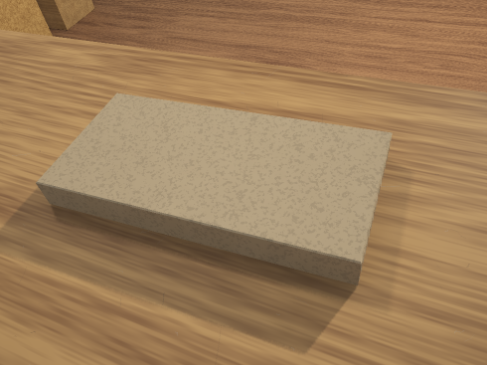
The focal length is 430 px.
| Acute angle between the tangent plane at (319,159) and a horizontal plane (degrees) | 0 |
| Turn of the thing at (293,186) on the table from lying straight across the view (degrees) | 21 |
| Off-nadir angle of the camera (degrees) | 44 |
